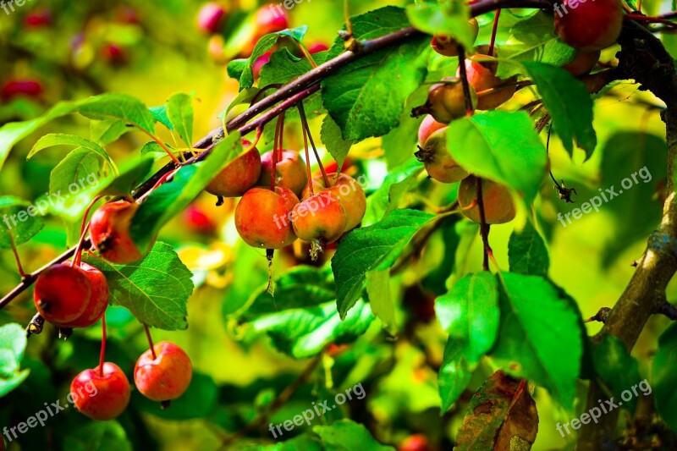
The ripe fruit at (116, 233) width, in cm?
Around 2.4 cm across.
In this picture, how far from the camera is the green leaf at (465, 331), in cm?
40.4 cm from the camera.
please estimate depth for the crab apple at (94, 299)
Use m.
0.450 m, roughly.
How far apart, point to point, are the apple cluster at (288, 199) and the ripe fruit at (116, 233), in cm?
About 8.4 cm, straight-line.
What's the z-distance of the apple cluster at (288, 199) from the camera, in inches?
Depth: 18.0 in.
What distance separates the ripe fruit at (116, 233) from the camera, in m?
0.404 m, roughly.
